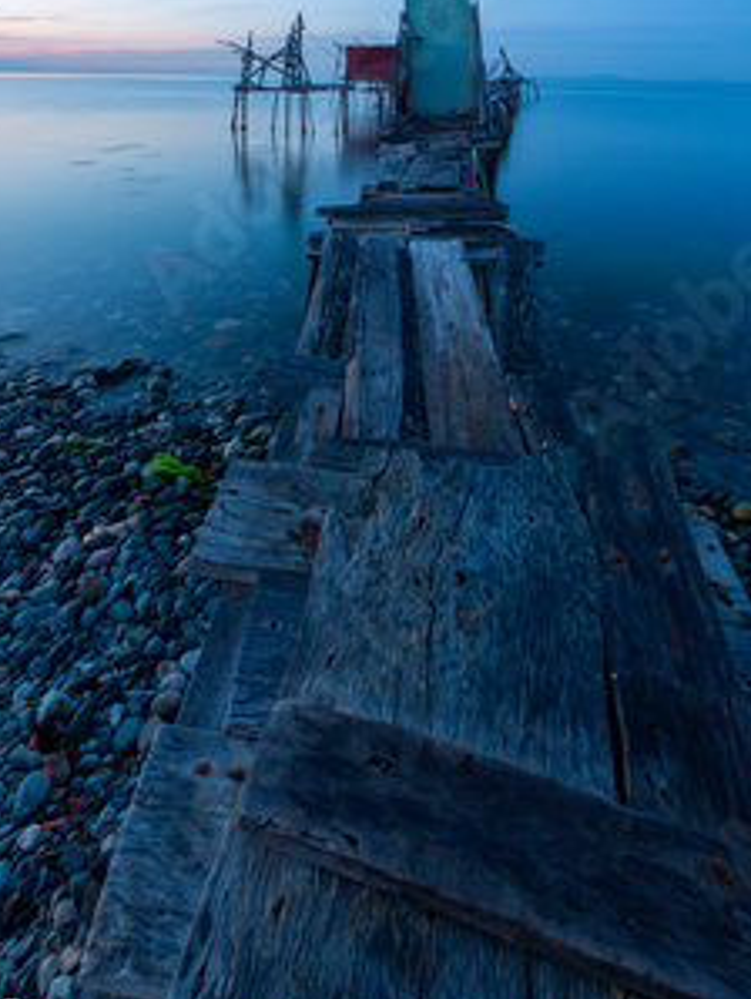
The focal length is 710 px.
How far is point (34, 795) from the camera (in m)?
3.65
